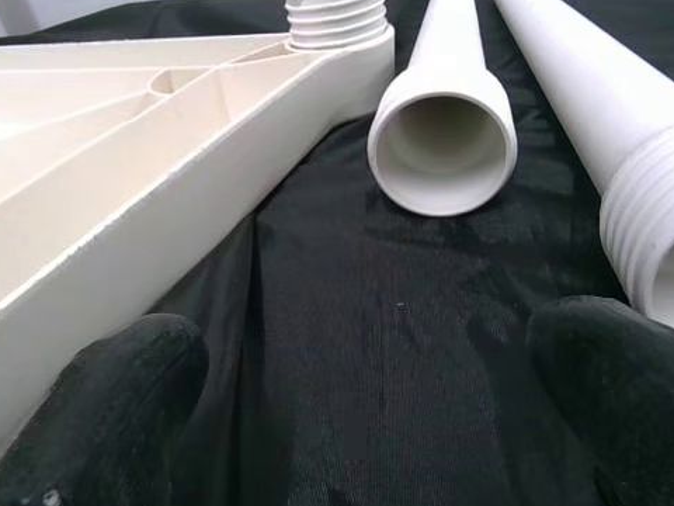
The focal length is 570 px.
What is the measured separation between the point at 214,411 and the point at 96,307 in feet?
0.141

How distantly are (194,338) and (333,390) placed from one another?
0.053 m

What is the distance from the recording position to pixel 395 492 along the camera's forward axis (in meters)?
0.113

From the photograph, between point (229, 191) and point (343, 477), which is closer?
point (343, 477)

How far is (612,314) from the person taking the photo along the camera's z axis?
84 mm

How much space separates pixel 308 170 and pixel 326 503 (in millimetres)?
148

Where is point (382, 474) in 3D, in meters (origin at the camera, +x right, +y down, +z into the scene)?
(0.009, 0.046, 0.117)

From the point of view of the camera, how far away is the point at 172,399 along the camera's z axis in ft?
0.263

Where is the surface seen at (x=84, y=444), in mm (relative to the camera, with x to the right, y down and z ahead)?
(-28, 21, 61)

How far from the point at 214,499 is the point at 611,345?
0.260 feet

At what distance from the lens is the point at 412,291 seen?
166 millimetres

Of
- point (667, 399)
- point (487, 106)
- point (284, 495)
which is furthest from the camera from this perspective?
point (487, 106)

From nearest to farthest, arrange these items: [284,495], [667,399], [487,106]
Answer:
[667,399], [284,495], [487,106]

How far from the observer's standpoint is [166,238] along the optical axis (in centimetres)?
16.5

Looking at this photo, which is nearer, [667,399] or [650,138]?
[667,399]

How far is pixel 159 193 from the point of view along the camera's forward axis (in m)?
0.161

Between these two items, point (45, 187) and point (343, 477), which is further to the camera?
point (45, 187)

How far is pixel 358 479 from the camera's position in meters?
0.116

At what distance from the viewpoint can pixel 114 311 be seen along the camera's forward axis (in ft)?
0.491

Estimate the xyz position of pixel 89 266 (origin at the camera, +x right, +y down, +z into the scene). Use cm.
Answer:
(-6.2, 0.3, 14.0)

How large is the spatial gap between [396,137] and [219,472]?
4.83 inches

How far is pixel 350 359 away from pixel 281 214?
78 millimetres

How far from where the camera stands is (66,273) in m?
0.133
